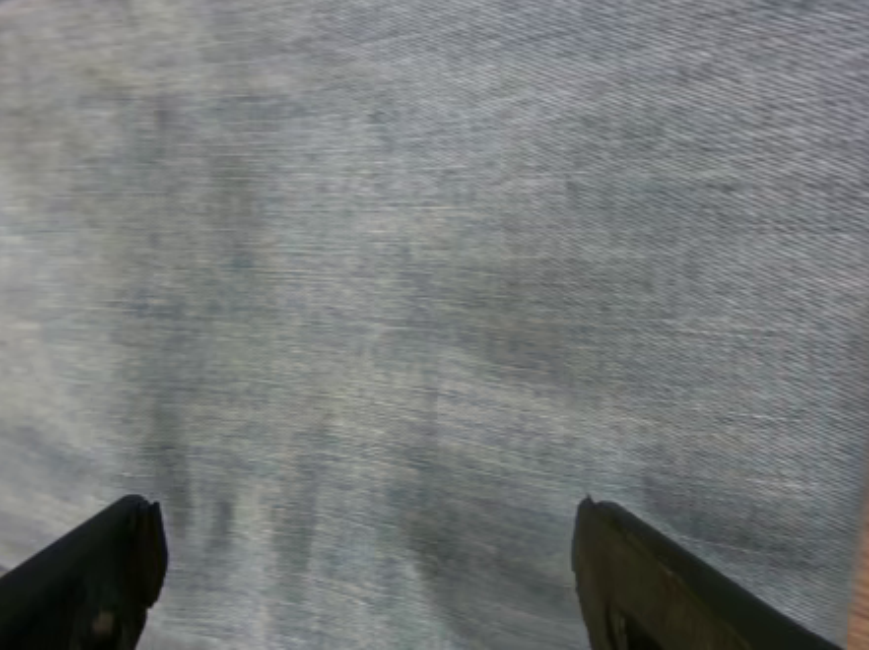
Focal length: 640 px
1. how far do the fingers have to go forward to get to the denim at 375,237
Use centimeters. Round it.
7 cm
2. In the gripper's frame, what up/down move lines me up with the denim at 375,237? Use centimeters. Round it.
2 cm up
